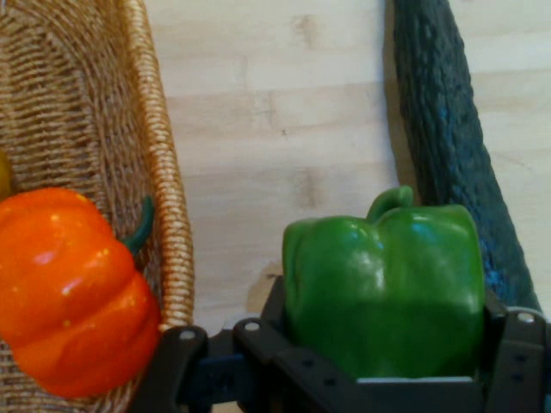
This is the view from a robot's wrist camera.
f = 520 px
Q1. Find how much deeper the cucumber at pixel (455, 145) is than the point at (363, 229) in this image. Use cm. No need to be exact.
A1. About 11 centimeters

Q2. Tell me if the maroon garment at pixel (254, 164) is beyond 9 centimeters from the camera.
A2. This image doesn't seem to have a maroon garment in it.

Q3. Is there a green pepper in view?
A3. Yes

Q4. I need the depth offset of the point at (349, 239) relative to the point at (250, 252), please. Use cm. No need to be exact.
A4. About -12 centimeters

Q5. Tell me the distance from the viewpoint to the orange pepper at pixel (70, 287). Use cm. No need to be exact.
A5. About 17 centimeters

